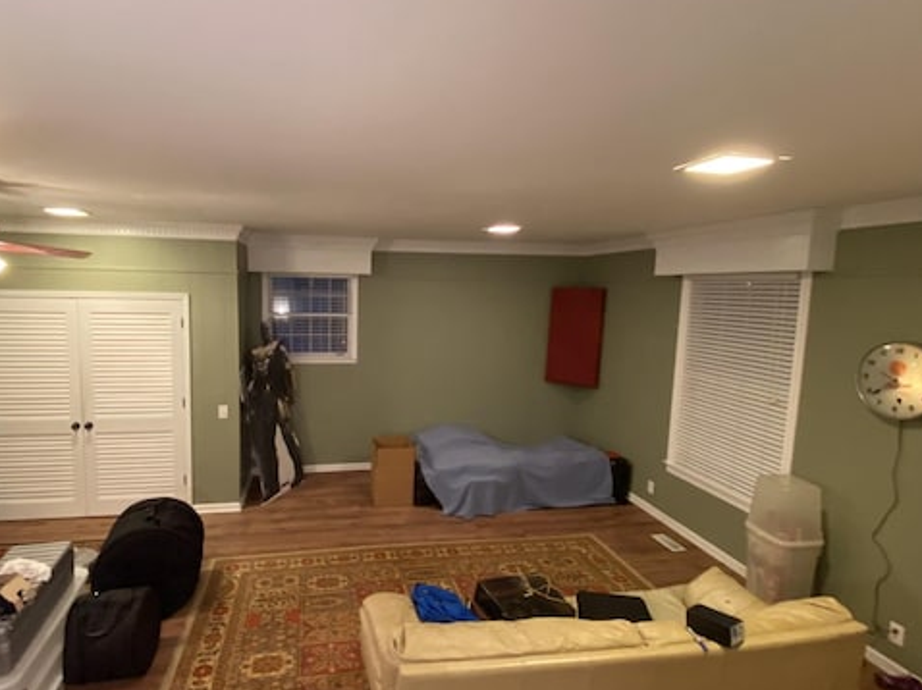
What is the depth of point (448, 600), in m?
2.85
